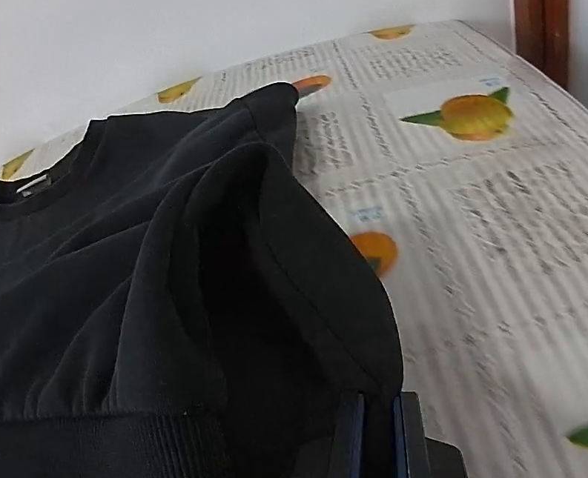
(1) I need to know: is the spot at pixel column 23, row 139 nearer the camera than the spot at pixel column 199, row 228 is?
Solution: No
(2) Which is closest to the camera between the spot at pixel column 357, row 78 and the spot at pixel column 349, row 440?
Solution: spot at pixel column 349, row 440
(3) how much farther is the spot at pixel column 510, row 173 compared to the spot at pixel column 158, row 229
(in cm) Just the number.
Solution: 7.4
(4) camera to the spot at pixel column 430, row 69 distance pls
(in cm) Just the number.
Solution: 36.8
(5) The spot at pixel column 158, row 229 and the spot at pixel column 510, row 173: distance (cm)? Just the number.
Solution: 19.0
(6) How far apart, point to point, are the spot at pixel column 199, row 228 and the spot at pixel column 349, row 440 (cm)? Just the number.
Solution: 10.2
